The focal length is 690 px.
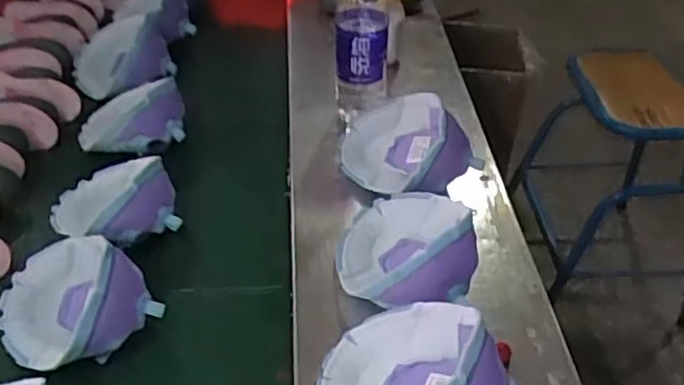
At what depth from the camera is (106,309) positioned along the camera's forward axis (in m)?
0.59

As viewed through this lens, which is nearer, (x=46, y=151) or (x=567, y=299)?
(x=46, y=151)

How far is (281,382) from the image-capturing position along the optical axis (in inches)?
23.64

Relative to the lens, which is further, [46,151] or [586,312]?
[586,312]

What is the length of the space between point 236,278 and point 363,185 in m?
0.17

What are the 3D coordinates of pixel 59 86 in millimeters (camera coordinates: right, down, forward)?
(-353, -132, 859)

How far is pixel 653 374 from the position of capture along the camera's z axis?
1422 millimetres

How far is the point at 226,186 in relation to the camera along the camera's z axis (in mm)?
781

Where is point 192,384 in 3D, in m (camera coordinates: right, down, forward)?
(-0.132, 0.169, 0.604)

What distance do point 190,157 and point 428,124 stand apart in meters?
0.28

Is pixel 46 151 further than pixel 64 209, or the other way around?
pixel 46 151

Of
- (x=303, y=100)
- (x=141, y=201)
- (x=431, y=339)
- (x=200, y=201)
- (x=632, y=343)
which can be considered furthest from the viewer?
(x=632, y=343)

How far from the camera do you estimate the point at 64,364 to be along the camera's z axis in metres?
0.59

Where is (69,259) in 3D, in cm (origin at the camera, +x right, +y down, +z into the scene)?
(-26.0, 6.4, 65.6)

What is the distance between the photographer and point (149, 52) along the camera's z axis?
896mm

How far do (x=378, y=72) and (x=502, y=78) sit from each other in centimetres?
76.7

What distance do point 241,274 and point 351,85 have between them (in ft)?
0.90

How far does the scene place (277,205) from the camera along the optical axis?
77.2 centimetres

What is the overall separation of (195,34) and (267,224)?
0.39 m

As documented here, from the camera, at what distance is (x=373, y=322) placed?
1.914ft

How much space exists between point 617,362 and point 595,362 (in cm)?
5.0

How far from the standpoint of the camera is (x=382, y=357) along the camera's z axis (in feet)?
1.89

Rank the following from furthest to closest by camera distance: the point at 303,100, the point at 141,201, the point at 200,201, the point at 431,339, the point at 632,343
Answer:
the point at 632,343 > the point at 303,100 > the point at 200,201 > the point at 141,201 > the point at 431,339
